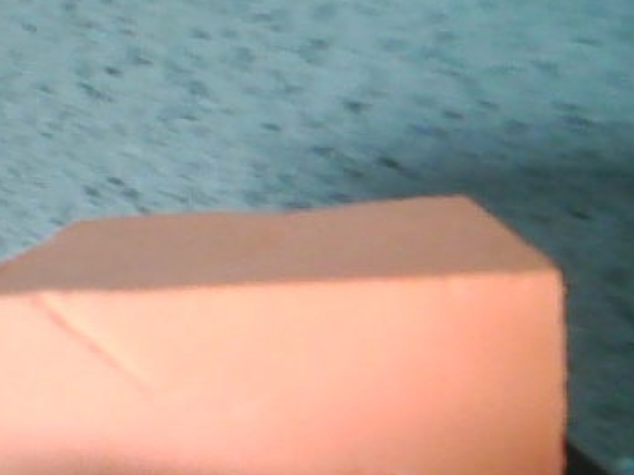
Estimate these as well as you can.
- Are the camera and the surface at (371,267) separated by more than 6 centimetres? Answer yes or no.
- Yes.
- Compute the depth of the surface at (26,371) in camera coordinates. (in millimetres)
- About 83 millimetres from the camera.
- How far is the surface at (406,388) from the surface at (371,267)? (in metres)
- My estimate is 0.013 metres.
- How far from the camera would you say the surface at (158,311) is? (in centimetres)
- Somewhere near 8.4 centimetres.
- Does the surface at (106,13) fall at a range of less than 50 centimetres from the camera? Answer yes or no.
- Yes.
